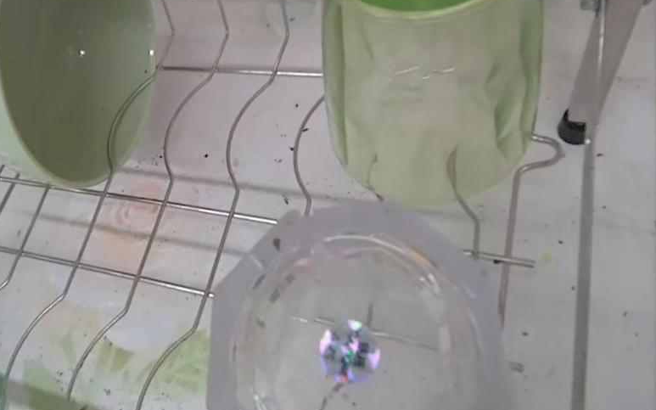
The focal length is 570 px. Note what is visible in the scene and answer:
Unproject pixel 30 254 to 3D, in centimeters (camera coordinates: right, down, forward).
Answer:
(-17.8, 2.8, 31.3)

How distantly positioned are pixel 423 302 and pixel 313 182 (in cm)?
18.6

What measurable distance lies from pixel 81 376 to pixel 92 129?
4.69 inches

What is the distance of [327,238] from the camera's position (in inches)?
5.45

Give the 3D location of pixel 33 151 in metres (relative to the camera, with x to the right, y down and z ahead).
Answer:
(-0.123, -0.020, 0.218)

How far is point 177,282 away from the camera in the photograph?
0.966 feet

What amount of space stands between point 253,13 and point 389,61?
0.709ft

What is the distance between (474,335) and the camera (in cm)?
13.0

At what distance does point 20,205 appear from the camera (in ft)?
1.089

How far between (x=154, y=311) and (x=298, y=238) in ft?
0.584

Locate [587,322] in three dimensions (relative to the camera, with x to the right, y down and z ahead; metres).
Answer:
(0.106, 0.046, 0.267)

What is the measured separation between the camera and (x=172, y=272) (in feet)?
0.977

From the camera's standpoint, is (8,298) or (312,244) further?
(8,298)

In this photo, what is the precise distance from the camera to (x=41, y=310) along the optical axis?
11.69 inches

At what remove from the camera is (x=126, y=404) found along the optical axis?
0.883ft

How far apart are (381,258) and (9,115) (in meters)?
0.156

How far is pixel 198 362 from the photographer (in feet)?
0.901

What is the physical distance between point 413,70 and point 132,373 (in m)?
0.193

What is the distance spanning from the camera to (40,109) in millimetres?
230
